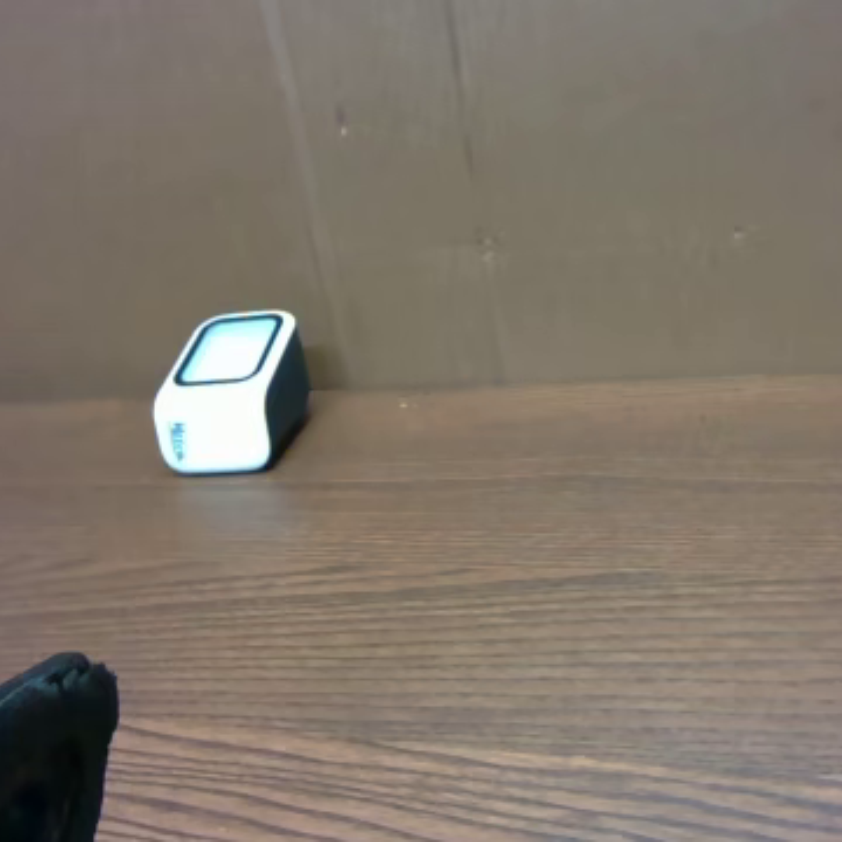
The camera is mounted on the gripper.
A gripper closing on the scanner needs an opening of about 12 centimeters.
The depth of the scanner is 55 centimeters.
